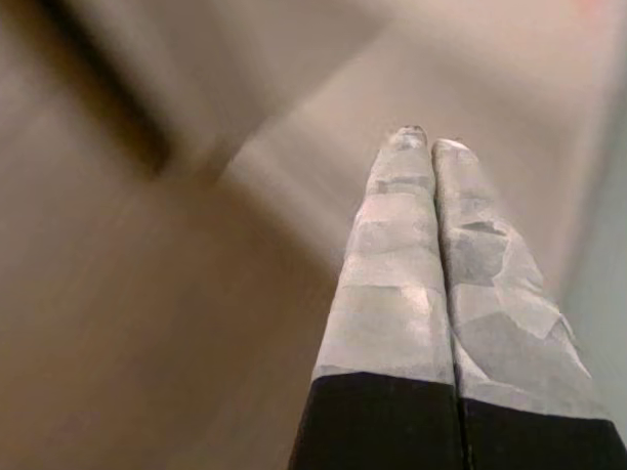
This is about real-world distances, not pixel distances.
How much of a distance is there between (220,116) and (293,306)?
0.978 ft

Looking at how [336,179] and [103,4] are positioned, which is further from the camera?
[336,179]

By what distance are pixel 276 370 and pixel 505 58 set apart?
625 millimetres

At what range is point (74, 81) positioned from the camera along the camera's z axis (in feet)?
2.97

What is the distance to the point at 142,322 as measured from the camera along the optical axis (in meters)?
1.04

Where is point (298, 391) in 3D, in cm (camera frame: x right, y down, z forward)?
(-1.8, 21.7, 93.7)

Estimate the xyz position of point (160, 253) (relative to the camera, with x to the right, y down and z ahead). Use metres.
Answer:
(-0.243, 0.028, 1.086)

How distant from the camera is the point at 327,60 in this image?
99.5 cm

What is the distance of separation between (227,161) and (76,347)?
366 mm

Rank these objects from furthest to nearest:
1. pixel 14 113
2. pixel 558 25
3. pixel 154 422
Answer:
pixel 14 113 → pixel 154 422 → pixel 558 25

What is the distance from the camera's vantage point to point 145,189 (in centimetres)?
114.5

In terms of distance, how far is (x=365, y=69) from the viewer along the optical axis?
105.1 centimetres

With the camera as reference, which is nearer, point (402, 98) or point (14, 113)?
point (402, 98)

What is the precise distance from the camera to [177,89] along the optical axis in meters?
0.88

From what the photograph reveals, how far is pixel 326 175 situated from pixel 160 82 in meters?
0.27

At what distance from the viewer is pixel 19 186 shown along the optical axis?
3.981 ft

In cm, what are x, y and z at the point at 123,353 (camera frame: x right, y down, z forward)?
(-28.2, 17.7, 102.7)

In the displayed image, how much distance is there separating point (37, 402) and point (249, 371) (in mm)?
327

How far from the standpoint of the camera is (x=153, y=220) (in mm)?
1116

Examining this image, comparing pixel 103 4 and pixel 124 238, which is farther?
pixel 124 238

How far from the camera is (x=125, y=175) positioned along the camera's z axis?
3.825ft

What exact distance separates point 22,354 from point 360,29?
72.6 centimetres

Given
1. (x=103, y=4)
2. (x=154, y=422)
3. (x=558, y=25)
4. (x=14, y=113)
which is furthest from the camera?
(x=14, y=113)
